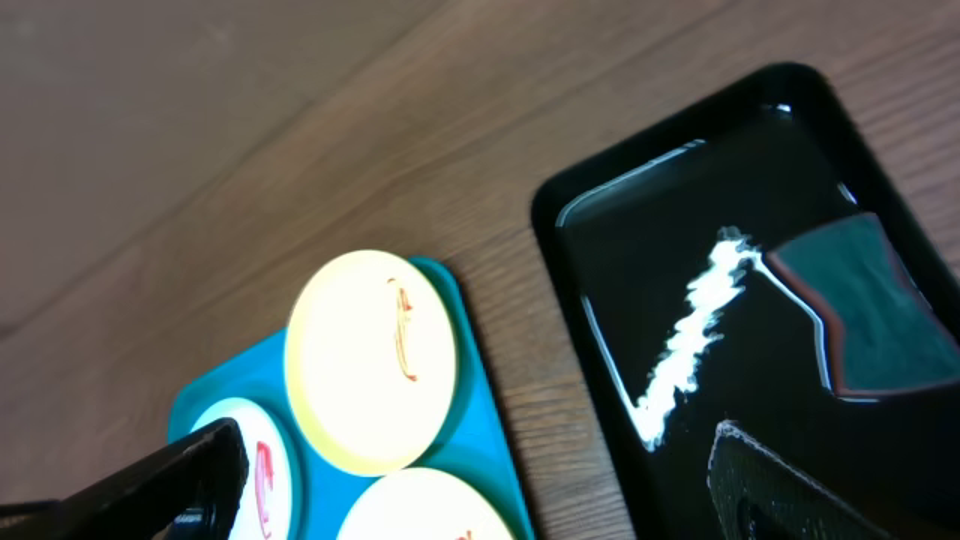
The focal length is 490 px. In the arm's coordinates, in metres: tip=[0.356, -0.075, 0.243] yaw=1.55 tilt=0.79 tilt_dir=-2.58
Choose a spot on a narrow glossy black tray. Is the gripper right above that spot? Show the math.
Narrow glossy black tray: pixel (705, 270)
Going straight down, the gripper lands at: (666, 395)
Error right in the picture ≈ 0.029 m
Error up in the picture ≈ 0.079 m
Picture right, in the arm's axes = (cos(yaw), sin(yaw)) = (cos(1.55), sin(1.55)) = (0.021, 1.000)
Picture up, in the arm's axes = (-sin(yaw), cos(yaw)) = (-1.000, 0.021)
Move = error right · picture right + error up · picture up = 0.029 · (0.021, 1.000) + 0.079 · (-1.000, 0.021) = (-0.078, 0.031) m
Target = tip + move = (0.356, -0.075) + (-0.078, 0.031) = (0.278, -0.044) m
Distance to move = √((-0.078)² + 0.031²) = 0.084 m
Lined up (within 0.02 m)? 0.084 ≥ 0.02, so no
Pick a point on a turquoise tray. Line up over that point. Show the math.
Turquoise tray: pixel (480, 374)
Going straight down, the gripper lands at: (666, 395)
Error right in the picture ≈ -0.130 m
Error up in the picture ≈ 0.012 m
Picture right, in the arm's axes = (cos(yaw), sin(yaw)) = (cos(1.55), sin(1.55)) = (0.021, 1.000)
Picture up, in the arm's axes = (-sin(yaw), cos(yaw)) = (-1.000, 0.021)
Move = error right · picture right + error up · picture up = -0.130 · (0.021, 1.000) + 0.012 · (-1.000, 0.021) = (-0.015, -0.130) m
Target = tip + move = (0.356, -0.075) + (-0.015, -0.130) = (0.341, -0.205) m
Distance to move = √((-0.015)² + (-0.130)²) = 0.131 m
Lined up before moving (within 0.02 m)? 0.131 ≥ 0.02, so no
